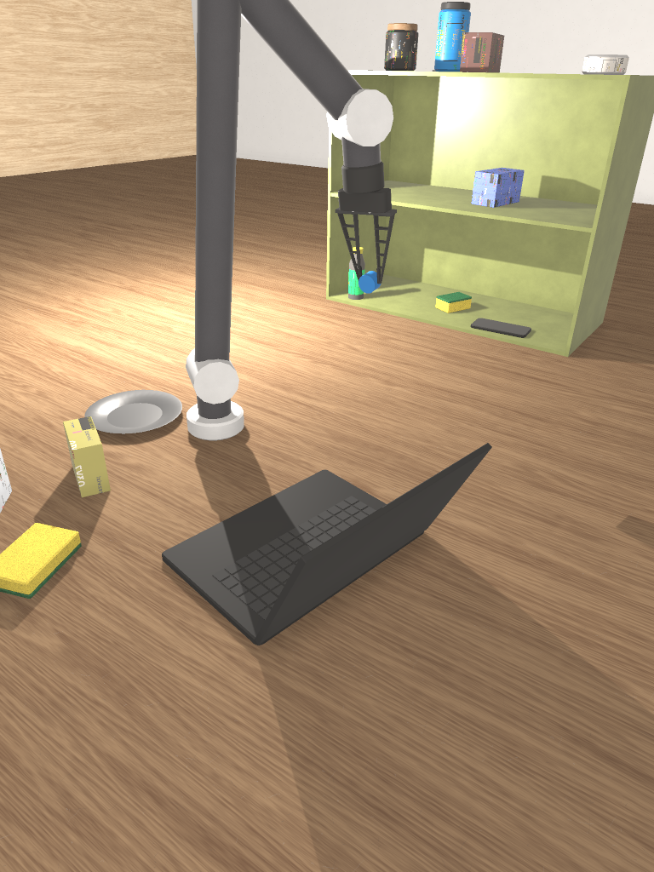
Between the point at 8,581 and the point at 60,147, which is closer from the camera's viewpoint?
the point at 8,581

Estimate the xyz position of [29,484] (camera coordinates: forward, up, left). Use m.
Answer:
(1.028, -0.079, 0.482)

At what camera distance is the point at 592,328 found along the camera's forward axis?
1660mm

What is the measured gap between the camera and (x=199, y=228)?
100.5cm

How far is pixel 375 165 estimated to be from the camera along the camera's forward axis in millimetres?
1035

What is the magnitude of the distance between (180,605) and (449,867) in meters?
0.420

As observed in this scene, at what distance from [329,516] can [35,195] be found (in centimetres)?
313.6

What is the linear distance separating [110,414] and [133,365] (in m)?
0.243

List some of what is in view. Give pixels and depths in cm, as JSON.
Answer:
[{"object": "box", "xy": [87, 456], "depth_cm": 97.2}, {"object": "sponge", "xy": [36, 559], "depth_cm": 83.5}]

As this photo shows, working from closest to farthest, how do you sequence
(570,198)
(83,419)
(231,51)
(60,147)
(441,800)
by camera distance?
(441,800) < (231,51) < (83,419) < (570,198) < (60,147)

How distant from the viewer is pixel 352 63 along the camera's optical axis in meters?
4.027

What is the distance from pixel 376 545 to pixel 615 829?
35.8 centimetres

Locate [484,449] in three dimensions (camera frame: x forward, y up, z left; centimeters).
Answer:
(78.7, -1.6, -19.6)

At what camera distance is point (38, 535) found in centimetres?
87.7

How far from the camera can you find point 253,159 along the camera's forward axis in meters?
4.775

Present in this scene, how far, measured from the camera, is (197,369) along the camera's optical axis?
109.6 cm

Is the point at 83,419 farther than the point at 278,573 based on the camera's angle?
Yes

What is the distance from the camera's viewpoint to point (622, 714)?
0.676m
